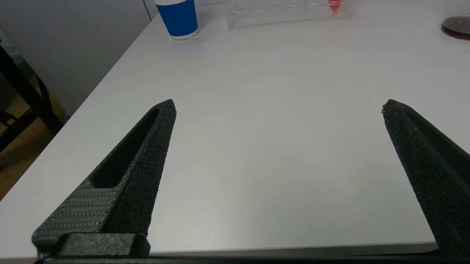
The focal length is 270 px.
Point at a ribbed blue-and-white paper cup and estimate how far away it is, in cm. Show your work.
Location: (174, 2)
Edges: (160, 14), (194, 6)
Size in the image = √((194 - 160)² + (14 - 6)²) = 35 px
Actual size ≈ 6.5 cm
Depth = focal length · actual size / size in the image = 270 · 6.5 / 35 = 50.1 cm
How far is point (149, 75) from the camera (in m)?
0.429
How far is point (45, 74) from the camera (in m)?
0.836
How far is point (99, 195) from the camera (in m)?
0.072
